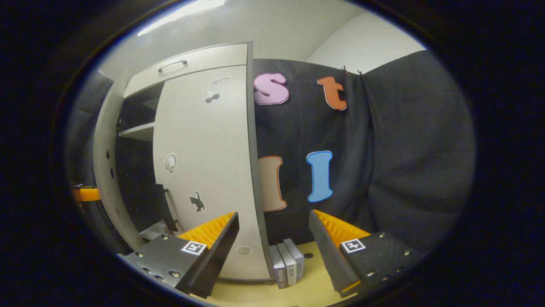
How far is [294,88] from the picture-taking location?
0.662 m

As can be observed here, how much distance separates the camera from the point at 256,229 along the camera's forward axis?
286mm

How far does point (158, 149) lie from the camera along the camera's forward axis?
252mm

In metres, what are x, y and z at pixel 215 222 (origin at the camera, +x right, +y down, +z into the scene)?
(-0.056, 0.074, 0.112)

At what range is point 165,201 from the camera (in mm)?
222

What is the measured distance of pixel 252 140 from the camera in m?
0.286

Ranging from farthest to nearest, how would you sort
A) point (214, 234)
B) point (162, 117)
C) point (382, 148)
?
point (382, 148) > point (162, 117) > point (214, 234)

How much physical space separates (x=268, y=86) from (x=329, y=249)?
754 mm

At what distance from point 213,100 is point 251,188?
0.244 m

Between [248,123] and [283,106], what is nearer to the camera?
[248,123]

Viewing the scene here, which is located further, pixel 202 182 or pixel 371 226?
pixel 371 226

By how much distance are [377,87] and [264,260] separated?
1.218 m

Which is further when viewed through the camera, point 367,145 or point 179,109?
point 367,145

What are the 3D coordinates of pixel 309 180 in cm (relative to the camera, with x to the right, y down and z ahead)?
(18.6, 13.8, 67.2)

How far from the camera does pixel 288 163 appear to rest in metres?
0.657

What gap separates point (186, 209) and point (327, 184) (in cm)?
65.7

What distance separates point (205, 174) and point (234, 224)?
0.183m

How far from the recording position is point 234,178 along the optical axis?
279 mm

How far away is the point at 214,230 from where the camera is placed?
0.098 m

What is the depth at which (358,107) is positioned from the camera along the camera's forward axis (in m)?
0.690

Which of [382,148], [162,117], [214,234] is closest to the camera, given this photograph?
[214,234]

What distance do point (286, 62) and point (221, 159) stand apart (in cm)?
84.0

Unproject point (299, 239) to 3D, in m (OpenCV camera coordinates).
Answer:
(0.162, 0.581, 0.695)
